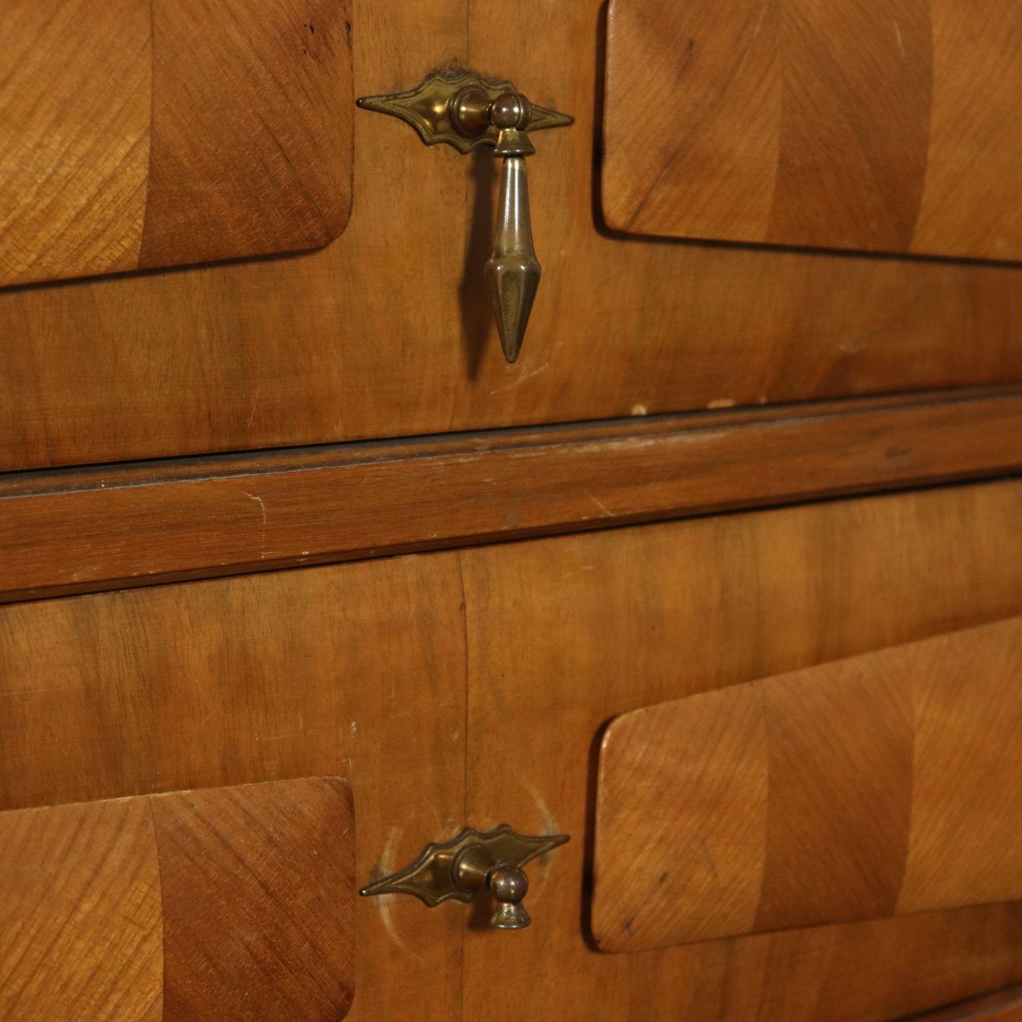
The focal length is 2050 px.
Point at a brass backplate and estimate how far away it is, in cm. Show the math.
Pixel: (438, 108)
Edge pixels: (356, 100), (573, 118)
Size in pixels = sqrt((573 - 356)^2 + (118 - 100)^2) = 218 px
Physical size ≈ 5.6 cm
Distance = focal length * physical size / size in pixels = 2050 * 5.6 / 218 = 52.7 cm
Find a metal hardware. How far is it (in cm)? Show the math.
Pixel: (501, 129)
Edge pixels: (454, 70), (517, 356)
Size in pixels = sqrt((517 - 454)^2 + (356 - 70)^2) = 293 px
Physical size ≈ 7.6 cm
Distance = focal length * physical size / size in pixels = 2050 * 7.6 / 293 = 53.2 cm
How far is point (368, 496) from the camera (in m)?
0.55
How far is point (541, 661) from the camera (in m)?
0.58
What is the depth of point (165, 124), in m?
0.50
